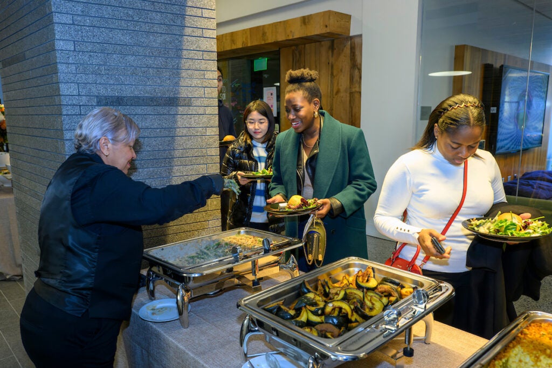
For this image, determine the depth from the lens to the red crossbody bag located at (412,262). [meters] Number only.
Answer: 2.229
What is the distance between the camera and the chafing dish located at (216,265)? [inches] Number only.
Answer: 78.7
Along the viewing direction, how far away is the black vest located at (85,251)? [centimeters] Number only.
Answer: 186.1
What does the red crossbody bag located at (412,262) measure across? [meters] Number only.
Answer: 0.179
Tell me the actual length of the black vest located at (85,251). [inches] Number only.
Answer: 20.5
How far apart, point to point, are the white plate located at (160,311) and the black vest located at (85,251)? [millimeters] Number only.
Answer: 390
